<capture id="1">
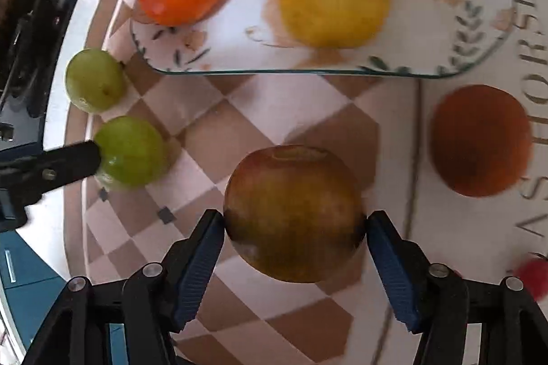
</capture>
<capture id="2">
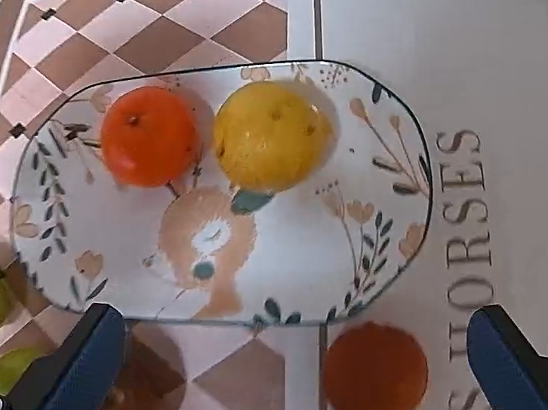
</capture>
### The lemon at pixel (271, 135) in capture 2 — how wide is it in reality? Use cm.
5.8

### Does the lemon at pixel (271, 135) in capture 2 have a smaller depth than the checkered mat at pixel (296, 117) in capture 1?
nope

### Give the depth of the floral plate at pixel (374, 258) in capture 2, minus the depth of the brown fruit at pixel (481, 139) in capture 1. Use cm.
15.2

